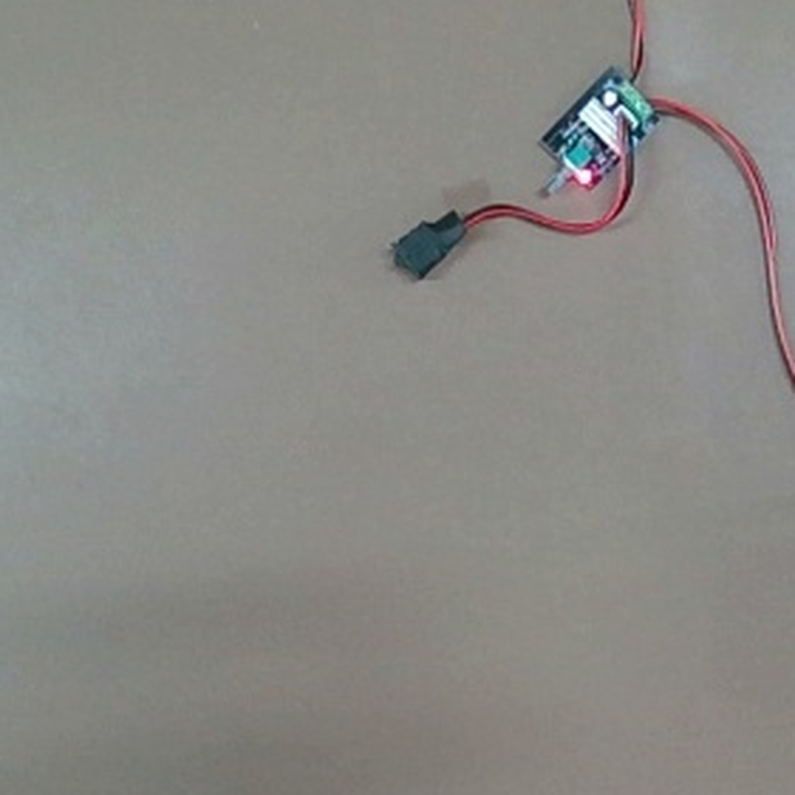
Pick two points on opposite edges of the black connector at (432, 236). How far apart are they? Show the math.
Real span: about 4.0 cm
Edges: (401, 268), (457, 212)
Span in the image = sqrt((457 - 401)^2 + (268 - 212)^2) = 79 px
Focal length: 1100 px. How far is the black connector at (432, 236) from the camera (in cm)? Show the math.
Depth = focal length * real span / span in the image = 1100 * 4.0 / 79 = 55.7 cm
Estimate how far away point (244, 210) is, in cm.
55.9
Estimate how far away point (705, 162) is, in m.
0.547
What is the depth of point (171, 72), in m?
0.550
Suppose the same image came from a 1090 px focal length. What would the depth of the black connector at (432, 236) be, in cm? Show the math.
Depth = focal length * real span / span in the image = 1090 * 4.0 / 79 = 55.2 cm
